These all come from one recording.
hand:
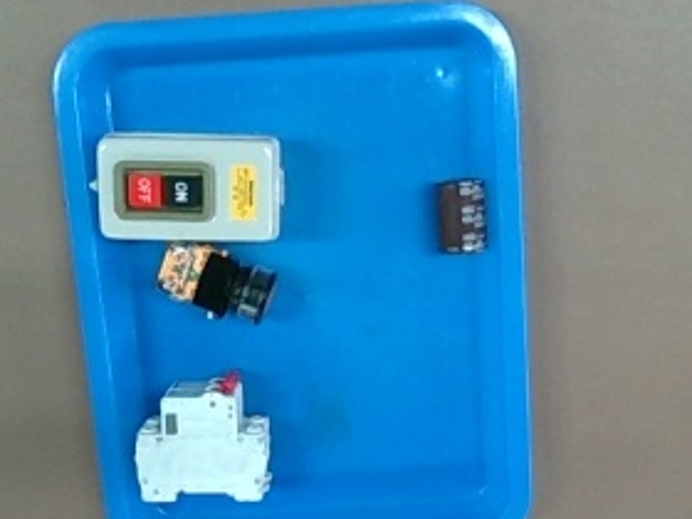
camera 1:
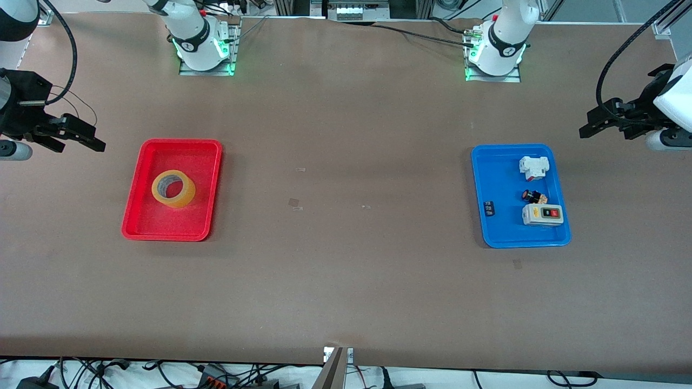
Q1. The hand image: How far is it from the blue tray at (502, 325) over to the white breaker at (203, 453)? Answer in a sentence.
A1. The 3D distance between the blue tray at (502, 325) and the white breaker at (203, 453) comes to 7.7 in.

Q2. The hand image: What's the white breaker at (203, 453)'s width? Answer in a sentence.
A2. The width across the white breaker at (203, 453) works out to 3.2 in.

